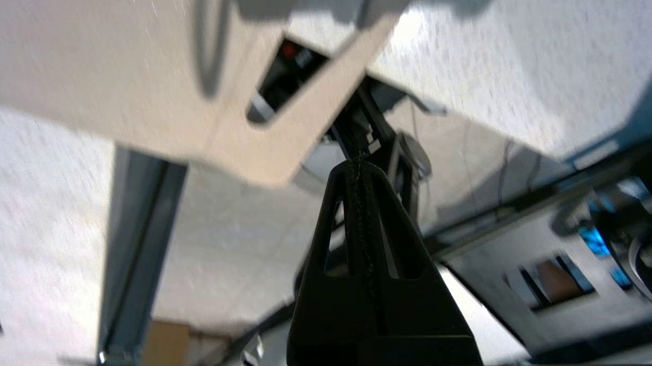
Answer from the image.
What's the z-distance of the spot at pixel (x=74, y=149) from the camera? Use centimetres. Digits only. 22.5
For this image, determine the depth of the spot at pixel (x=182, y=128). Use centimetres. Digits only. 21.3
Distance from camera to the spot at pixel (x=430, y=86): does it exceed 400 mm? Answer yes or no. No
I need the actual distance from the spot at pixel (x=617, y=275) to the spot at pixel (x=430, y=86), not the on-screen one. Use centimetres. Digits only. 23.1
